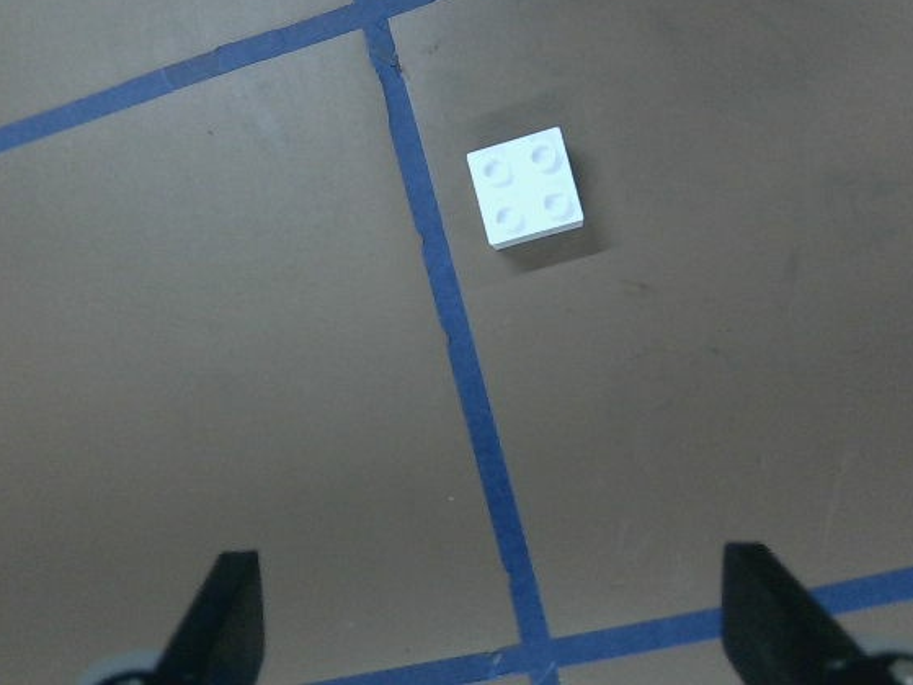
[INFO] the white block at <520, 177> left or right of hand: Right.
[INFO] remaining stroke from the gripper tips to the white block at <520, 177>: 10 cm.
